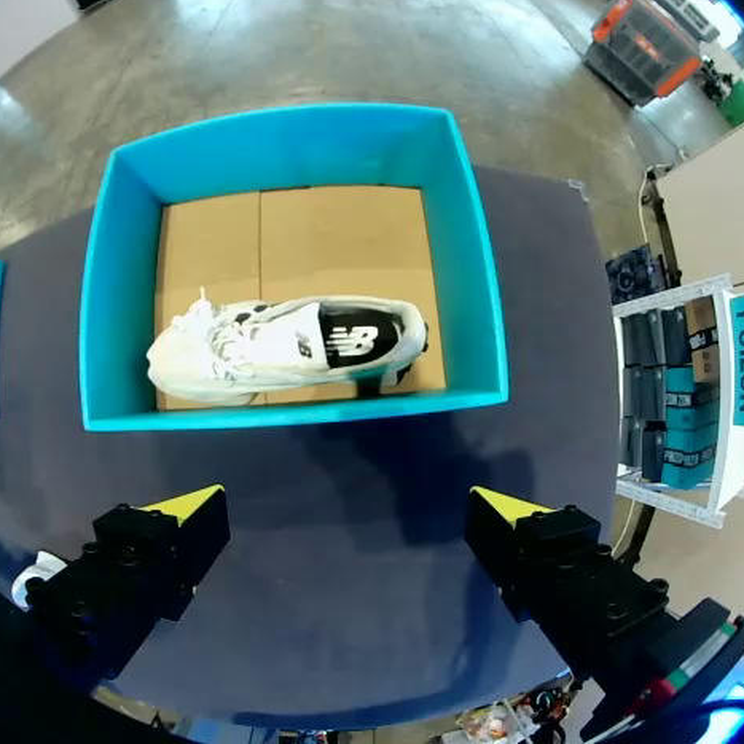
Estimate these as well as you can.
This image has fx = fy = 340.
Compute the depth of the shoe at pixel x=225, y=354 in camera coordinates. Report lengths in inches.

11.3 in, roughly.

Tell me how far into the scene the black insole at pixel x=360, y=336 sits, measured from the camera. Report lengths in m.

0.335 m, roughly.

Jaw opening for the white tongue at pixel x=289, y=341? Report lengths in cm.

4.4 cm

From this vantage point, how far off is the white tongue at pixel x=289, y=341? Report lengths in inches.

It's 10.7 in away.

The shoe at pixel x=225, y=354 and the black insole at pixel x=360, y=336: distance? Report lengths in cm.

The distance is about 13.3 cm.

